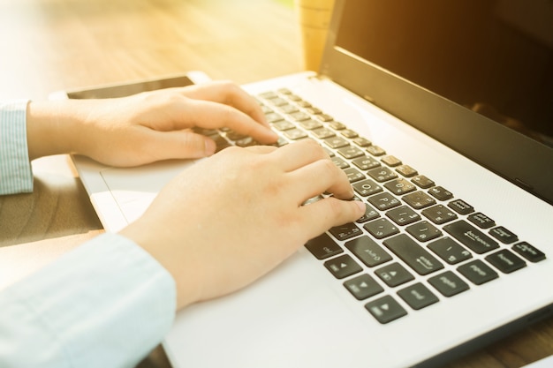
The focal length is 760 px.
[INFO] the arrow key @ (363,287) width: 1.4 cm
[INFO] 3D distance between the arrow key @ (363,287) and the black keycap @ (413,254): 4.0 cm
